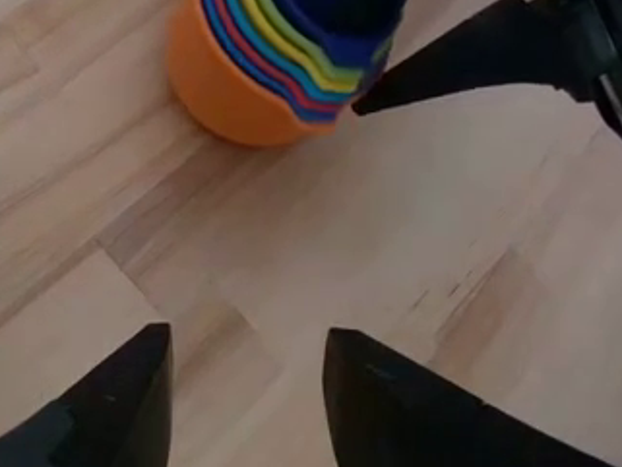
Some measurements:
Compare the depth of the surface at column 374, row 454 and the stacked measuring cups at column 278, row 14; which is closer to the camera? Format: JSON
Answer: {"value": "surface at column 374, row 454"}
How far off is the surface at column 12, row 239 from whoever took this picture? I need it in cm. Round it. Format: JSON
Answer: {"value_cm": 22}
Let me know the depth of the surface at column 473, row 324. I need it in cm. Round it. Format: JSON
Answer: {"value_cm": 31}
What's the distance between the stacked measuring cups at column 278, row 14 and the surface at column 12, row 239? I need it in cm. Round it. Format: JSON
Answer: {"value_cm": 12}
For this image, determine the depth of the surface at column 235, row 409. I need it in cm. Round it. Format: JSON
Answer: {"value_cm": 24}
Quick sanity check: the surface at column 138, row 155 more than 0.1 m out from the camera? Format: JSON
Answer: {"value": true}
